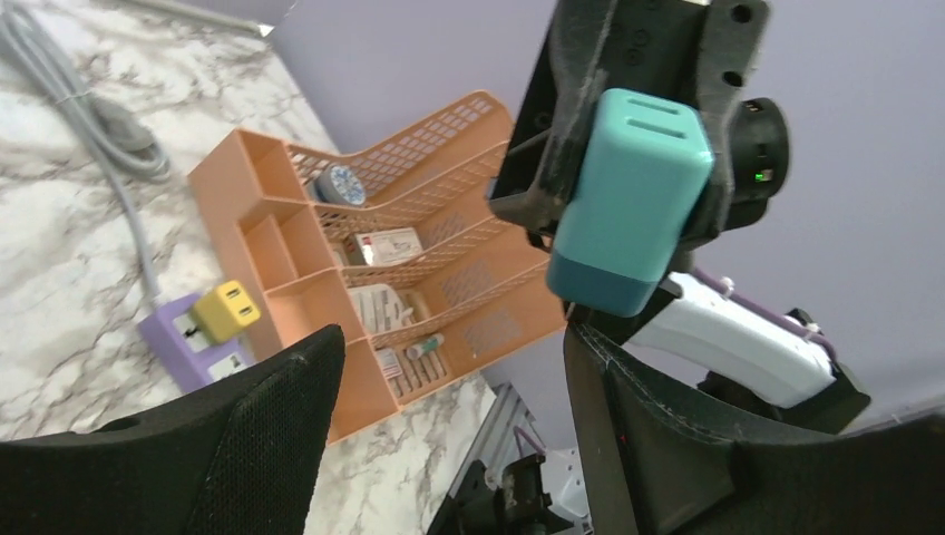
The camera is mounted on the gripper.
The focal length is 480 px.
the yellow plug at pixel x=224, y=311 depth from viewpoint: 15.5 in
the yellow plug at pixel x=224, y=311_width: 1.9 in
